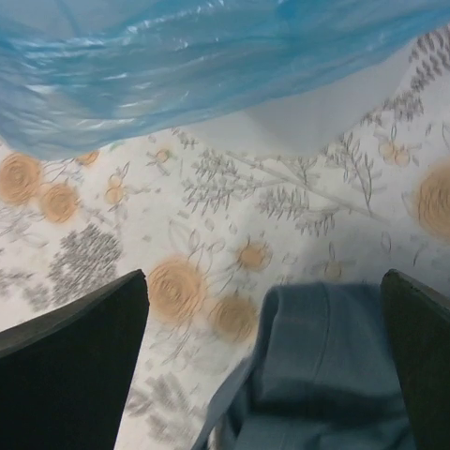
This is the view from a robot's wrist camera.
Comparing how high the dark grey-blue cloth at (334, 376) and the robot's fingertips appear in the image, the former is lower.
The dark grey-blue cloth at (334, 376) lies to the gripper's right.
